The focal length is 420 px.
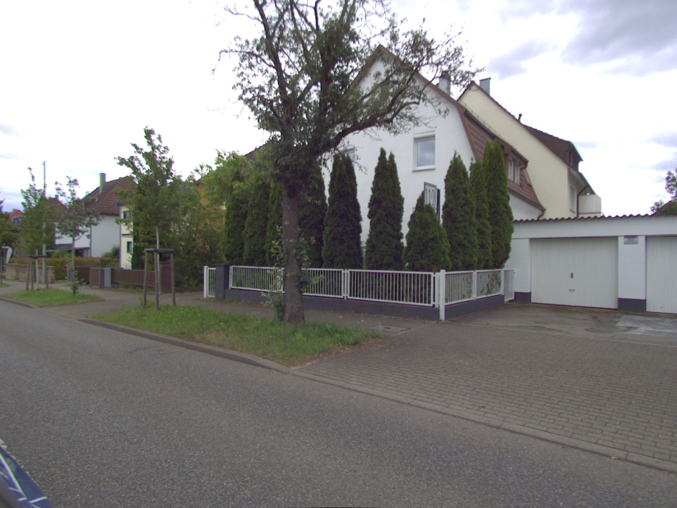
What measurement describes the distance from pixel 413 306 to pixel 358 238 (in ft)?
9.31

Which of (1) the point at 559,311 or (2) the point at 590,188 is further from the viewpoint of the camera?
(2) the point at 590,188

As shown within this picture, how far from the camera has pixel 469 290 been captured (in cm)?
1092

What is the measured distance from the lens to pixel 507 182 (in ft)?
41.1

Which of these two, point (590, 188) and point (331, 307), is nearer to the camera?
point (331, 307)

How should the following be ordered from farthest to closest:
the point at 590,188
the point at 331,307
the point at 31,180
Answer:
the point at 590,188
the point at 31,180
the point at 331,307

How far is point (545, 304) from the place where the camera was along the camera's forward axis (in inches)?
536

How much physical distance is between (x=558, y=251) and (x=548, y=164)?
38.5 feet

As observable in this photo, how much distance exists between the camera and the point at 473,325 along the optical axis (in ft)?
28.5

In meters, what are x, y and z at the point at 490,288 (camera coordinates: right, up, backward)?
(4.35, -0.96, -12.09)

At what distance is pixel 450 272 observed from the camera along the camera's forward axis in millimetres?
9847

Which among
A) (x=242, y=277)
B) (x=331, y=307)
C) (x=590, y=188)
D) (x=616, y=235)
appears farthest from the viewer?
(x=590, y=188)

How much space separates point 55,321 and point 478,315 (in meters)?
11.3

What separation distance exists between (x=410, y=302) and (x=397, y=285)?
65cm

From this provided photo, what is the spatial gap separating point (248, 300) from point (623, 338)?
10.2 meters

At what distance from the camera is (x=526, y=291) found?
13786 mm

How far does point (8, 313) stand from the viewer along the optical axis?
13.6 meters

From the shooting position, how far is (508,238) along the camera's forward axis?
1216cm

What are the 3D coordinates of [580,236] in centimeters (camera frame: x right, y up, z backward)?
(733, 53, -1274)

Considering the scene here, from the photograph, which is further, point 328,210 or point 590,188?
point 590,188

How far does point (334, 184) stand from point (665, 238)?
924 centimetres

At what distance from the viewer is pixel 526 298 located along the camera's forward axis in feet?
45.2

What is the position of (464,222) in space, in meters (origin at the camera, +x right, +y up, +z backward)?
(3.22, 0.79, -10.78)
